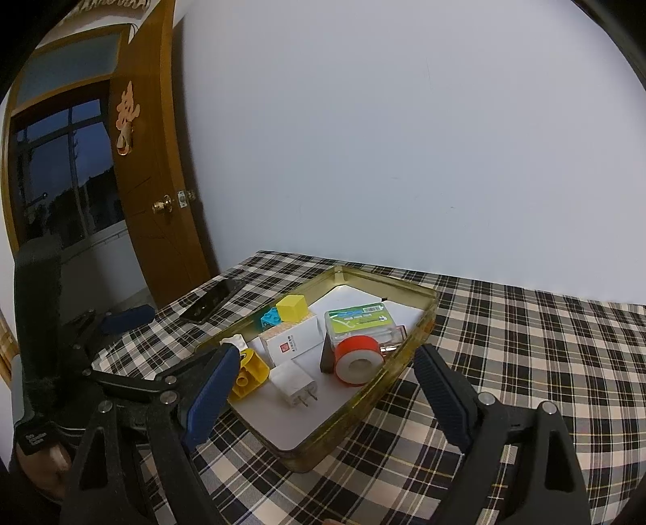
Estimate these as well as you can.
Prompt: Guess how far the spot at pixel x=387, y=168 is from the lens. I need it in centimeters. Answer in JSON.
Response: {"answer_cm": 41.3}

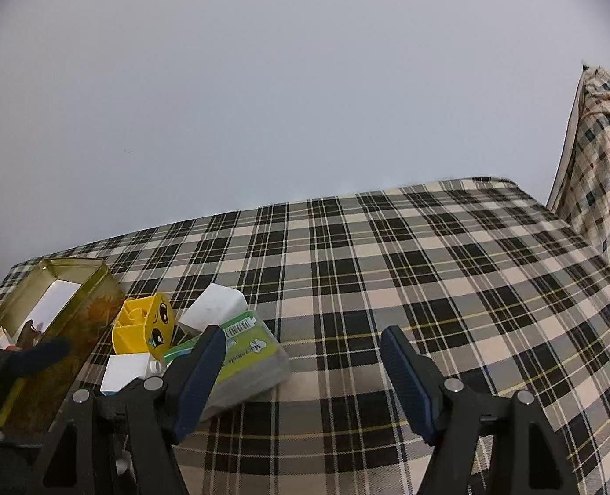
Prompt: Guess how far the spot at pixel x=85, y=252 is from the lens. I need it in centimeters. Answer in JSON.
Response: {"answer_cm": 35.3}

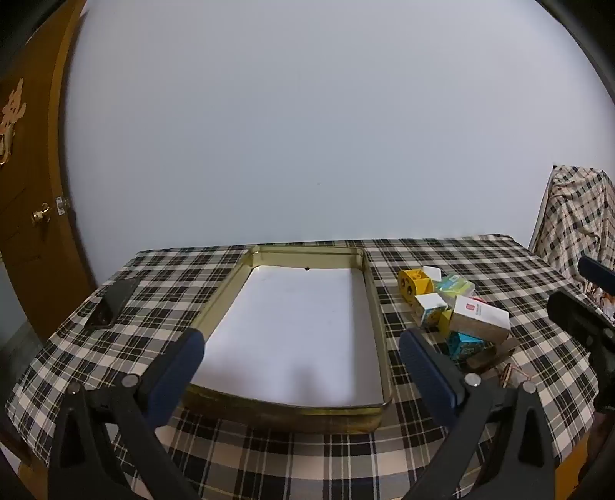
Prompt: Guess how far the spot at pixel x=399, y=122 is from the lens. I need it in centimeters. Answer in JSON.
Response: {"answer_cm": 42.8}

